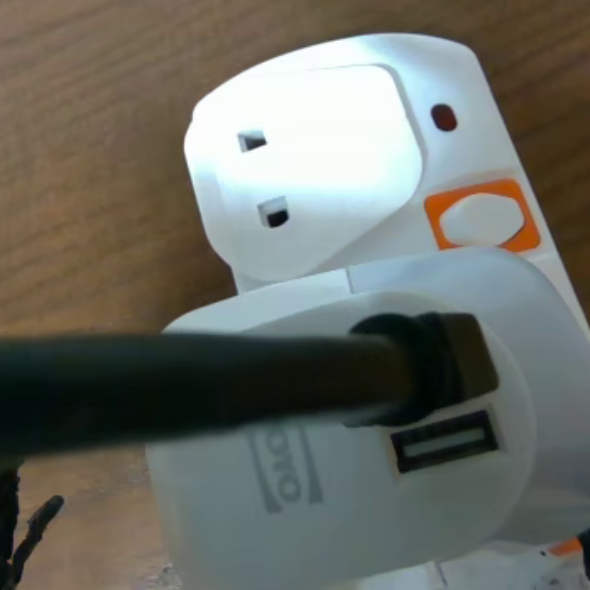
Input: How far should the end effector advance along its axis to be level with the orange button seen at (453, 195) (cm)? A rough figure will do. Just the number.
Output: 4
Input: the move, not forward, that aims the claw at the orange button seen at (453, 195) (cm)? A rough figure will do.
Output: 4 right, then 4 up
